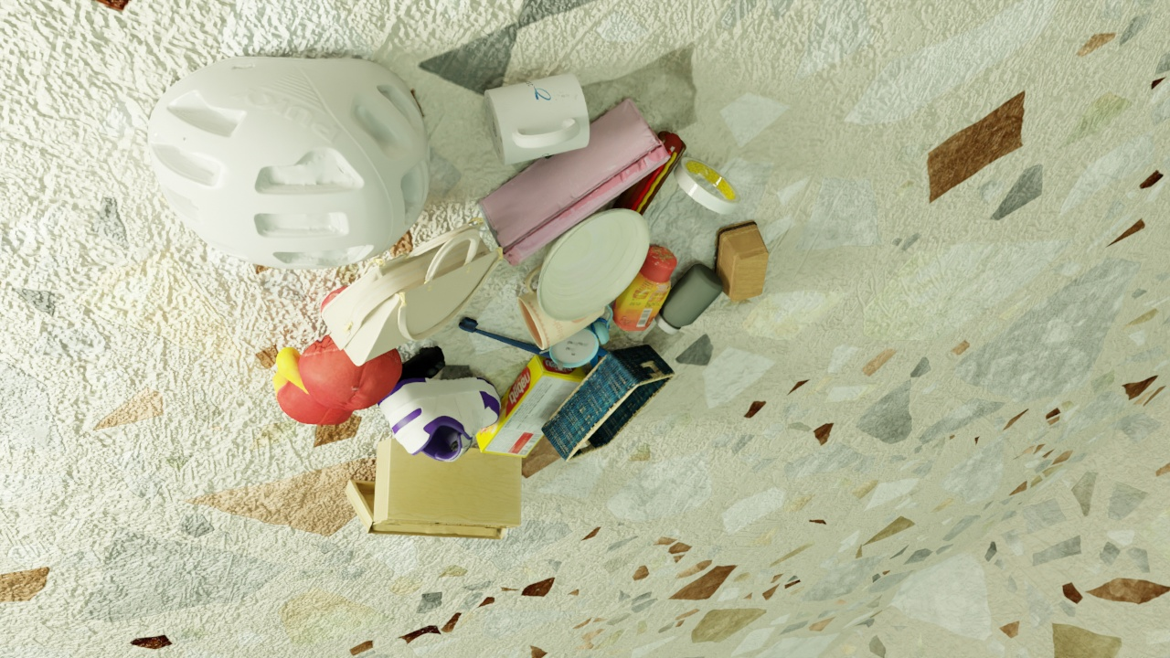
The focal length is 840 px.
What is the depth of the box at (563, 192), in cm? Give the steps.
Edges: (493, 237), (651, 129)
Physical span ≈ 23.0 cm
Span in pixels = √((651 − 493)² + (237 − 129)²) = 191 px
Depth = focal length × physical span ÷ span in pixels = 840 × 23.0 ÷ 191 = 101.2 cm
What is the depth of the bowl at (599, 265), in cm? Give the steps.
Edges: (539, 305), (646, 223)
Physical span ≈ 17.6 cm
Span in pixels = √((646 − 539)² + (305 − 223)²) = 135 px
Depth = focal length × physical span ÷ span in pixels = 840 × 17.6 ÷ 135 = 109.5 cm
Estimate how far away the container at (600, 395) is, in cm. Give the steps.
Edges: (654, 350), (556, 451)
Physical span ≈ 22.4 cm
Span in pixels = √((654 − 556)² + (451 − 350)²) = 141 px
Depth = focal length × physical span ÷ span in pixels = 840 × 22.4 ÷ 141 = 133.4 cm
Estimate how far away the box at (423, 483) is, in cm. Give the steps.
Edges: (347, 484), (520, 493)
Physical span ≈ 28.2 cm
Span in pixels = √((520 − 347)² + (493 − 484)²) = 173 px
Depth = focal length × physical span ÷ span in pixels = 840 × 28.2 ÷ 173 = 136.9 cm
